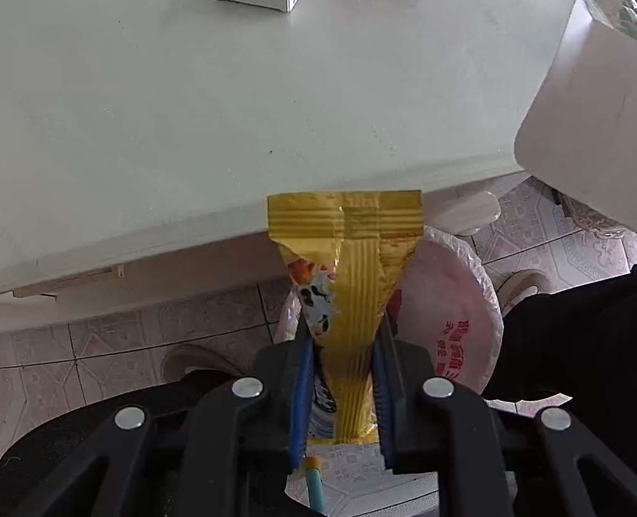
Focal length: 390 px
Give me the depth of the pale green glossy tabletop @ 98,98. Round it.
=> 21cm
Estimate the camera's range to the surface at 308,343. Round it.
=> 10cm
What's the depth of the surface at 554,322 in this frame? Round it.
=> 42cm
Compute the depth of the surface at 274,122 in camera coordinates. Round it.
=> 21cm
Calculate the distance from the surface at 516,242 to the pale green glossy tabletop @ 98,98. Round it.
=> 71cm
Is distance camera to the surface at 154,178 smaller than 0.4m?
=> yes
